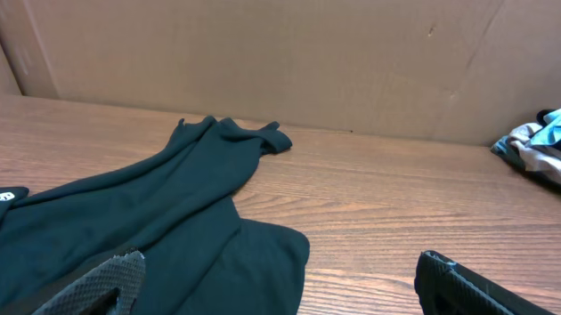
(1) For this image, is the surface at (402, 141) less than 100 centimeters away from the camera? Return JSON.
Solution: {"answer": true}
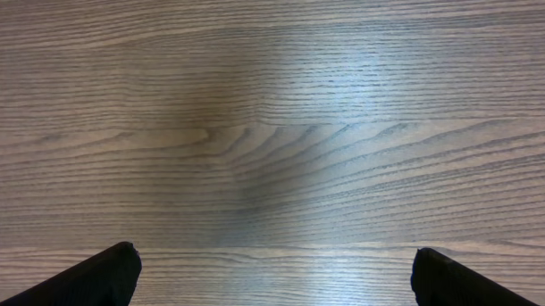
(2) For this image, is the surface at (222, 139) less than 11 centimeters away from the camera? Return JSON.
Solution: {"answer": false}
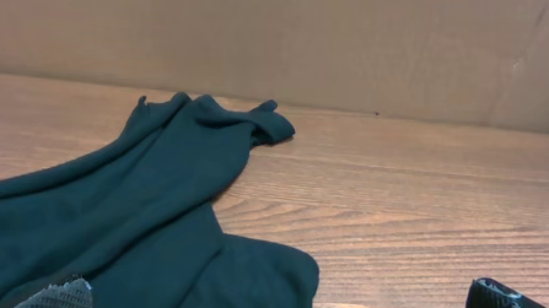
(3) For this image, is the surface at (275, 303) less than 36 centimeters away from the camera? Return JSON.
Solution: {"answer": true}
